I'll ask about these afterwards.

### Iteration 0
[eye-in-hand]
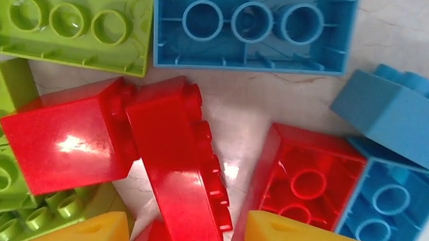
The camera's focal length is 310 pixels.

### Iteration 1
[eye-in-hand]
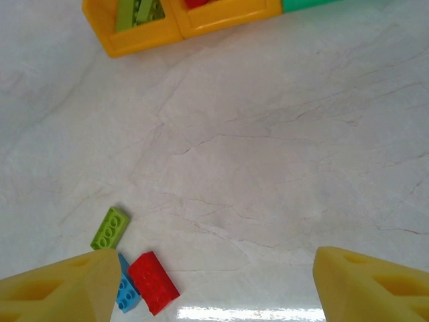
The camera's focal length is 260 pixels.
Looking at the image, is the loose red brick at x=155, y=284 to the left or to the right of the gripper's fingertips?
Left.
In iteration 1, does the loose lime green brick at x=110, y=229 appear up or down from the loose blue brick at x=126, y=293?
Up.
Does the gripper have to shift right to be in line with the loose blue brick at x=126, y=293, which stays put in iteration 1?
No.
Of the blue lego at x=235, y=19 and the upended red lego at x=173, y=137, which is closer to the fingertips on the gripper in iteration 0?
The upended red lego.
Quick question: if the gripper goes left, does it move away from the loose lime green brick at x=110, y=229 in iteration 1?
No.
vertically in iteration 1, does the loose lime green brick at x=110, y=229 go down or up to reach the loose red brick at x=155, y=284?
Down.
